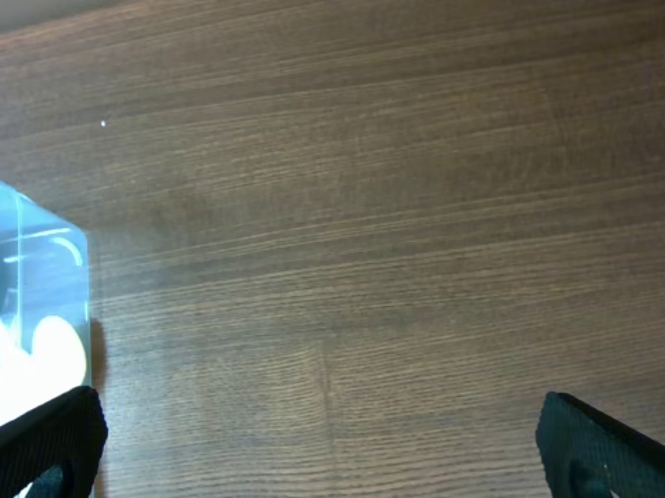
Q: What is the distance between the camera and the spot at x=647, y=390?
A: Looks like 9 inches.
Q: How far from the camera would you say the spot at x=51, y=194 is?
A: Approximately 12 inches.
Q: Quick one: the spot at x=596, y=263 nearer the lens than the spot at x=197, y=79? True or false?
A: true
